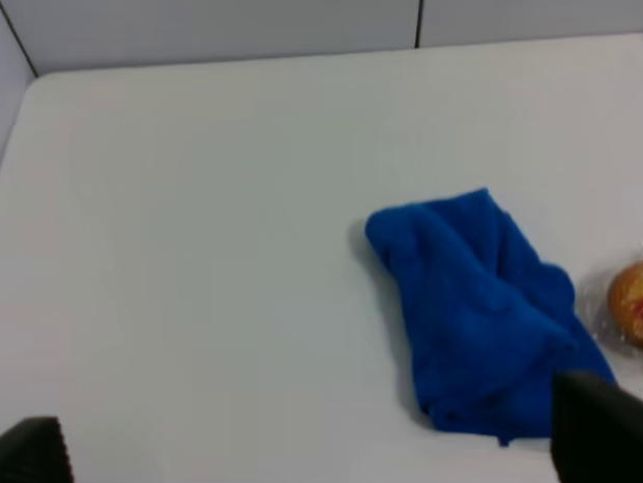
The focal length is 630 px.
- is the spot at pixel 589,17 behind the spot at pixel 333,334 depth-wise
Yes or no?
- Yes.
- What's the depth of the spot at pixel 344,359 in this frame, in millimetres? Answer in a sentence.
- The camera is separated from the spot at pixel 344,359 by 431mm.
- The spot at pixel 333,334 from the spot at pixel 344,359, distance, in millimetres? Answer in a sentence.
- Measured in 3D, the distance from the spot at pixel 333,334 to the spot at pixel 344,359 is 20mm.
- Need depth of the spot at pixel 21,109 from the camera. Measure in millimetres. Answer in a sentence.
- Measured from the camera, the spot at pixel 21,109 is 573mm away.
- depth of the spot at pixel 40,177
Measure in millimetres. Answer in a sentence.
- Seen from the camera, the spot at pixel 40,177 lies at a depth of 525mm.
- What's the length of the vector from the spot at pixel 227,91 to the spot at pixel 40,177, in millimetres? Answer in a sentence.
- The 3D distance between the spot at pixel 227,91 and the spot at pixel 40,177 comes to 181mm.
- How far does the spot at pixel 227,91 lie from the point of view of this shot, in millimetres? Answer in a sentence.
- The spot at pixel 227,91 has a depth from the camera of 593mm.
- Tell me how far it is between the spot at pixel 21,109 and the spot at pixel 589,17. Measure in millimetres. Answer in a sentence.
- distance from the spot at pixel 21,109 to the spot at pixel 589,17 is roughly 546mm
